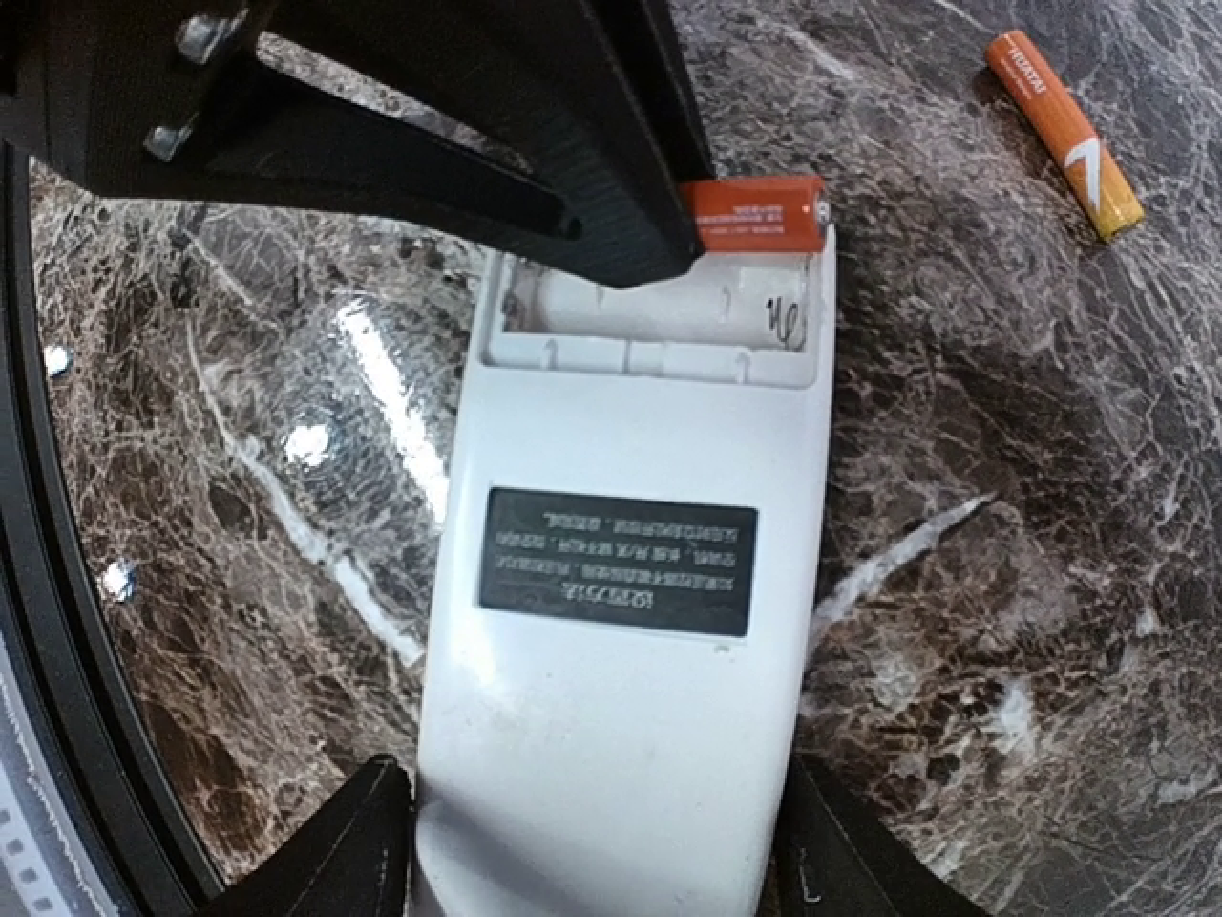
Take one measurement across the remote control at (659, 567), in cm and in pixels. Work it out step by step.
Physical span ≈ 5.2 cm
Endpoints: (442, 544), (814, 584)
Apparent span = √((814 − 442)² + (584 − 544)²) = 374 px
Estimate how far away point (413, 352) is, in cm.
11.6
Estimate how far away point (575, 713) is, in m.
0.084
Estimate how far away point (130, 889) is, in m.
0.124
